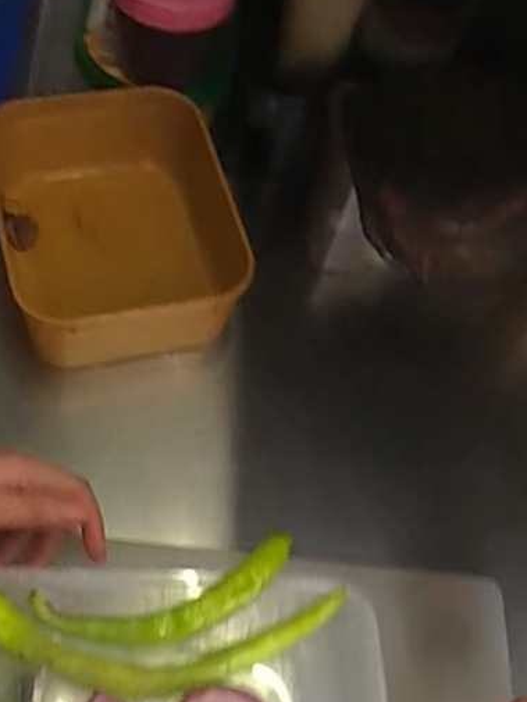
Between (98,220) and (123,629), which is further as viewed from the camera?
(98,220)

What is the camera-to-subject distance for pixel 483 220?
0.545 meters

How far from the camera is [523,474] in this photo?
2.343ft

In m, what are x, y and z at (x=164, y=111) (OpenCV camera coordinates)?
(-0.077, -0.180, 0.622)

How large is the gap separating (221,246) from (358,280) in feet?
0.422

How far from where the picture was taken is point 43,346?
1.728 ft

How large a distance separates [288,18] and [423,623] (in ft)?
1.533

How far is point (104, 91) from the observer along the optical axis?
0.612 meters

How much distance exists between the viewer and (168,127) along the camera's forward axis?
627 mm

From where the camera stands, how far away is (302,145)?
25.00 inches

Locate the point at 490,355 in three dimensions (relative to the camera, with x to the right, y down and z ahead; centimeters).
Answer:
(18.7, 0.6, 69.6)

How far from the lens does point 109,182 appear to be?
64.2 cm

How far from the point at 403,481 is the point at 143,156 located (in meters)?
0.368

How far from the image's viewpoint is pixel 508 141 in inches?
27.93

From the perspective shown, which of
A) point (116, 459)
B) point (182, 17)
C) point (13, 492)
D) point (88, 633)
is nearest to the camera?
point (88, 633)

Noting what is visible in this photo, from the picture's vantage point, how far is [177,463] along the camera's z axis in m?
0.519

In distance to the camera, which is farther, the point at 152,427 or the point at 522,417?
the point at 522,417

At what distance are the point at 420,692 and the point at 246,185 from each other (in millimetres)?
462

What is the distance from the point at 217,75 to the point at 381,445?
348 mm

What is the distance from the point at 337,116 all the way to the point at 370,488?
328mm

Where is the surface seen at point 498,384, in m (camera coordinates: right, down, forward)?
(0.196, 0.030, 0.699)

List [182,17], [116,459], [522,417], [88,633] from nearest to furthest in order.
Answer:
[88,633]
[116,459]
[182,17]
[522,417]

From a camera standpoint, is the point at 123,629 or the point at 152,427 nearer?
the point at 123,629
